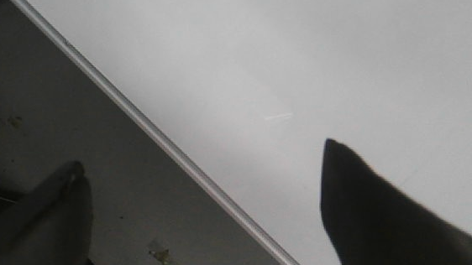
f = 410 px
Tell the distance of the fingers tips to the whiteboard near 252,59.

My estimate: 0.263 metres.

